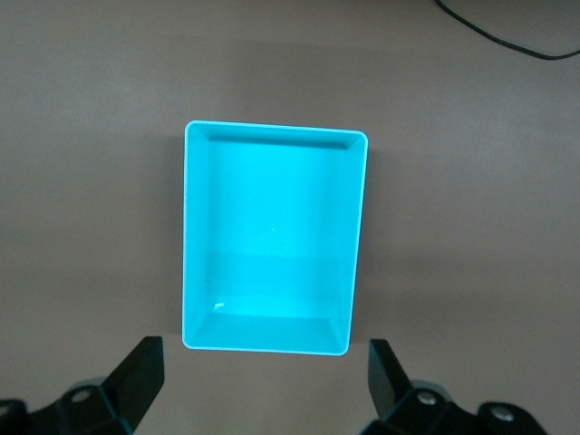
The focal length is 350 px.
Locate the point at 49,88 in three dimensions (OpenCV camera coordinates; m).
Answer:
(-0.369, -0.198, 0.527)

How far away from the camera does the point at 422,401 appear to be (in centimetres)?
10.3

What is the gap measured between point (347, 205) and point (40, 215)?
0.484m

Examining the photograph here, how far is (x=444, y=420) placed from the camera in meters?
0.097

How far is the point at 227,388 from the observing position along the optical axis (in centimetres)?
60.0

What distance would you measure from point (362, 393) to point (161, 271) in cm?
40.0

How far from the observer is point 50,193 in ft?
1.801

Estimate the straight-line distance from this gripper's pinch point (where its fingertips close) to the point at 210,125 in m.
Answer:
0.345

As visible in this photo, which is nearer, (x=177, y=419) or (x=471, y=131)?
(x=471, y=131)

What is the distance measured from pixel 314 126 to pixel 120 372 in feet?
1.561

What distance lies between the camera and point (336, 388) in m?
0.601

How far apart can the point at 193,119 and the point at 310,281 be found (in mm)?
314

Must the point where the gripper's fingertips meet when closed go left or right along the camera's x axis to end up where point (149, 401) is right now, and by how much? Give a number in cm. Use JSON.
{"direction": "left", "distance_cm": 4.5}

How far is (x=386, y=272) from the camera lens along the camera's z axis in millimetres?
573

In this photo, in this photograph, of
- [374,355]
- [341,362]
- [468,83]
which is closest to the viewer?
[374,355]

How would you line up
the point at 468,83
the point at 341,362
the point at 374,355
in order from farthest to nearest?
the point at 341,362
the point at 468,83
the point at 374,355

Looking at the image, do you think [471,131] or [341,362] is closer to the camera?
[471,131]

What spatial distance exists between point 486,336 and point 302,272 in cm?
33.4

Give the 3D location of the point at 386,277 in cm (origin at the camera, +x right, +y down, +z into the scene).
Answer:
(15.4, 9.6, 57.5)

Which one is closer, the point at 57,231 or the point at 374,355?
the point at 374,355

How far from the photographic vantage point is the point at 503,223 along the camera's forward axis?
0.565m

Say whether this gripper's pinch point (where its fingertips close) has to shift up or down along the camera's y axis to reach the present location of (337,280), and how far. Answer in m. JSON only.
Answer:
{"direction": "down", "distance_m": 0.039}

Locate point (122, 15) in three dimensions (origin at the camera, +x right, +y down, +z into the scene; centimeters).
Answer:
(-25.1, -30.1, 51.4)

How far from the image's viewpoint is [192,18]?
51.6cm

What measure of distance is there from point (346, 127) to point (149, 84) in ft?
1.005

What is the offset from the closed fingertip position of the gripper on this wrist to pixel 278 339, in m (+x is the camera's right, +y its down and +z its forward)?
(-0.009, 0.118, 0.352)

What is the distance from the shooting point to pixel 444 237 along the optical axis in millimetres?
567
